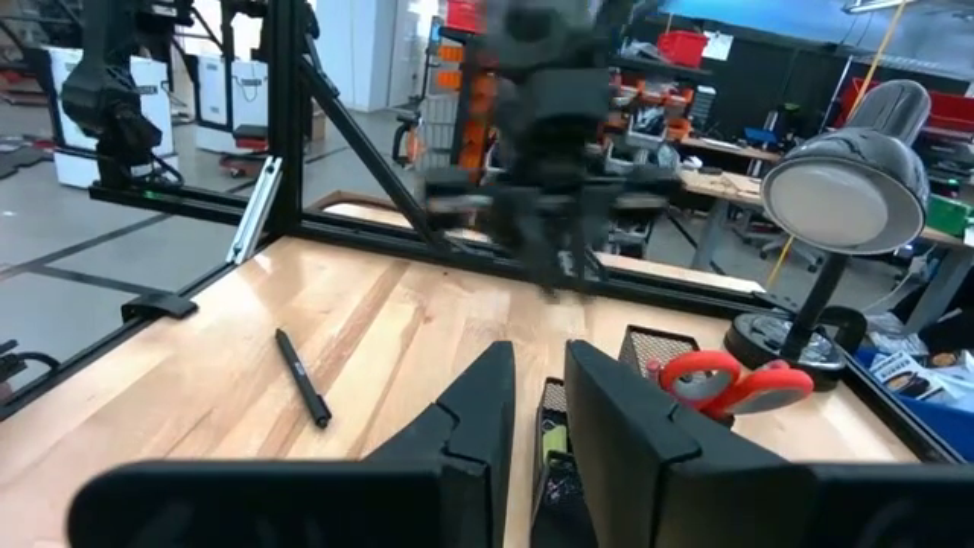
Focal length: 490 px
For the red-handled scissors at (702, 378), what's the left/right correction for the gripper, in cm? It comes to 10.4 cm right.
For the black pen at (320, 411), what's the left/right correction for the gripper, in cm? It comes to 13.7 cm left.
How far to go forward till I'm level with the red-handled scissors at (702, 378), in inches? Approx. 5.2 in.
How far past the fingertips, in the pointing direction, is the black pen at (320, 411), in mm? Still 210 mm.
